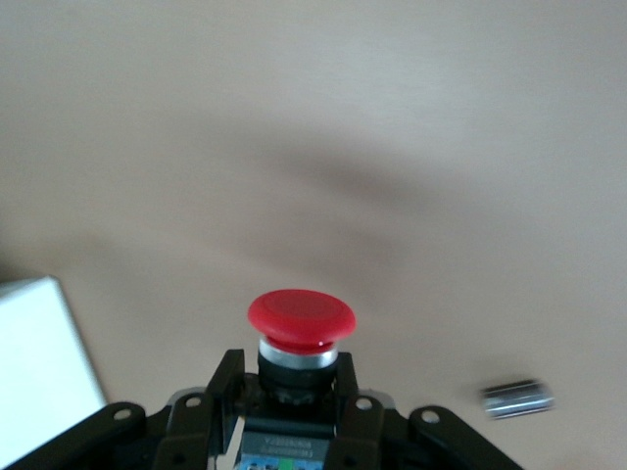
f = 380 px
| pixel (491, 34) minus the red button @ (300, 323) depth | 20 cm. |
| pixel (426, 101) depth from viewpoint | 35 cm. |
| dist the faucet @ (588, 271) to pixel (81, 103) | Can't see any faucet. |
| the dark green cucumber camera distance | Not in frame. |
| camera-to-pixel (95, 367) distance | 50 cm. |
